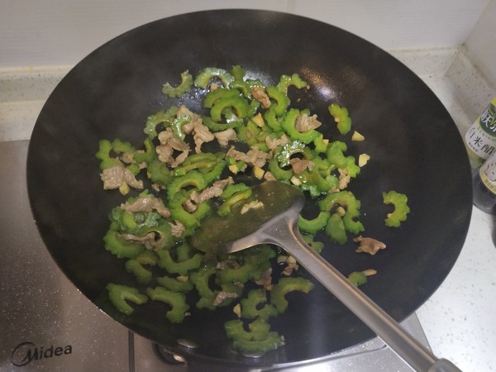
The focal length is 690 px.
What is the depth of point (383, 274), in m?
0.50
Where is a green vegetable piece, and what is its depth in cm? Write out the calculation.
Position in the image: (253, 336)
Edge pixels: (224, 328), (283, 343)
Apparent size = sqrt((283 - 224)**2 + (343 - 328)**2) = 61 px
True size ~ 4.1 cm
Depth = focal length * true size / apparent size = 690 * 4.1 / 61 = 46.4 cm
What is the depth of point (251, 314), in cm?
48.1
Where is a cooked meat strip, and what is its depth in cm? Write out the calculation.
Position in the image: (147, 206)
Edge pixels: (121, 204), (168, 208)
Apparent size = sqrt((168 - 121)**2 + (208 - 204)**2) = 47 px
True size ~ 3.5 cm
Depth = focal length * true size / apparent size = 690 * 3.5 / 47 = 51.4 cm
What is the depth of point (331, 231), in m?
0.52
